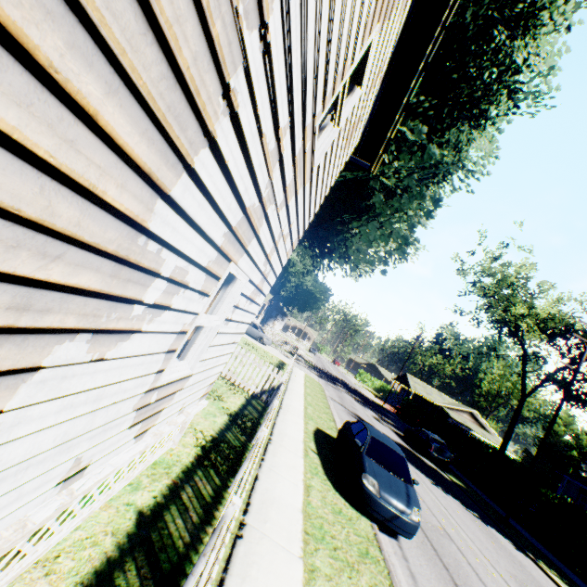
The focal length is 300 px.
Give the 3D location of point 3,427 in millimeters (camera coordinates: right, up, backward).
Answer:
(-1521, -706, -1544)

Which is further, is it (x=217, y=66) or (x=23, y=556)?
(x=23, y=556)

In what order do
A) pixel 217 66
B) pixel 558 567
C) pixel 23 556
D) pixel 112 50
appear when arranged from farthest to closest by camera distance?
1. pixel 558 567
2. pixel 23 556
3. pixel 217 66
4. pixel 112 50

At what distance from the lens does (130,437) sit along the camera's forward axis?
3330mm

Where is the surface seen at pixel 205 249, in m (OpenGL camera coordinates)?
(-0.78, 0.38, -2.61)

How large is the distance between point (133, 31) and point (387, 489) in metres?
9.33

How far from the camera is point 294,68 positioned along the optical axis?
2.38 m

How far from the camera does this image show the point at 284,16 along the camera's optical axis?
1.91m

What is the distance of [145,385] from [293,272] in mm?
52567

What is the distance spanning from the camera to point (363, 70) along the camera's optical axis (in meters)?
4.30

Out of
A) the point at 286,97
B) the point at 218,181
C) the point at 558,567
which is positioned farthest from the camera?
the point at 558,567

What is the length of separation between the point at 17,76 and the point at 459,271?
121 ft

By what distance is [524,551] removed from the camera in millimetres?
12636

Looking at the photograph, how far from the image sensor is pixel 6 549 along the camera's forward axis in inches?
77.8

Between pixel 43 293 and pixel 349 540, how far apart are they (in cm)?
731

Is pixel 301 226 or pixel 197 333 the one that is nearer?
pixel 197 333

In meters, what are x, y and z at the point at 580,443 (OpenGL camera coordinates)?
(60.31, -31.67, -62.59)

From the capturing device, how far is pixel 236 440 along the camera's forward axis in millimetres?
7722

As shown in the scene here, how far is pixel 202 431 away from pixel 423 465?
16.7m

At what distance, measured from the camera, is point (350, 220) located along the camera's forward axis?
1544cm

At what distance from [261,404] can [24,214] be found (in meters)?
11.8

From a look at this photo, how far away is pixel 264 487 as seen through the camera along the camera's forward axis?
621cm

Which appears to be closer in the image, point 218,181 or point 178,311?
point 218,181
